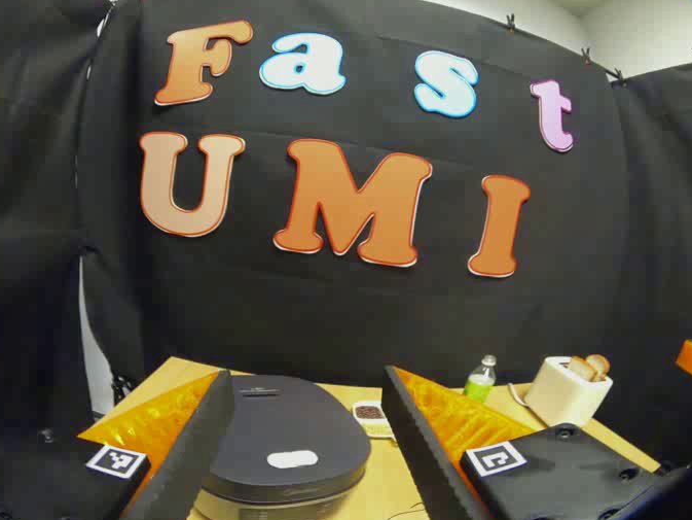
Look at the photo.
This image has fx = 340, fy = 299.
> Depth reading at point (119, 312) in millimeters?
886 mm
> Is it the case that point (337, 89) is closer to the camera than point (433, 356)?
yes
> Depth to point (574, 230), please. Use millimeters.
816 mm
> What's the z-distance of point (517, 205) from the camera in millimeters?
806 mm
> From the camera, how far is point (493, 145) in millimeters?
776 mm
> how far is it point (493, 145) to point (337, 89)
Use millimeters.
446 mm
